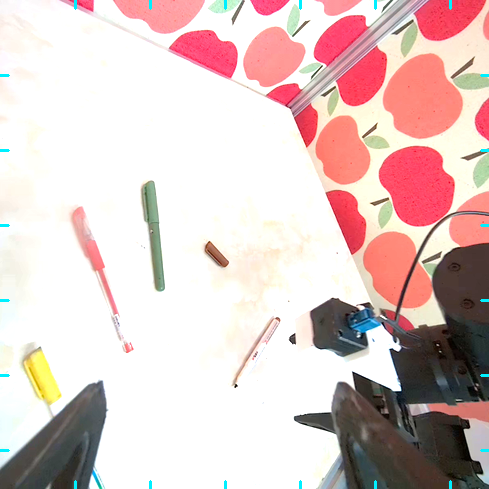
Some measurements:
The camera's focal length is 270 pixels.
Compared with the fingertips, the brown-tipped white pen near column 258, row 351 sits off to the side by 5.4 cm right.
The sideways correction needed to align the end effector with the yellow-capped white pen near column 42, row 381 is 14.2 cm left.
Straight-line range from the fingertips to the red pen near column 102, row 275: 22.4 cm.
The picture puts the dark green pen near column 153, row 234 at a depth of 34.0 cm.
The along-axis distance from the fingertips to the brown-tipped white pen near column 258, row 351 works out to 20.8 cm.
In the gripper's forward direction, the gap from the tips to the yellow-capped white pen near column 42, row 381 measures 8.5 cm.
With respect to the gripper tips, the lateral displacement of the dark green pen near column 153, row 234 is 8.2 cm left.
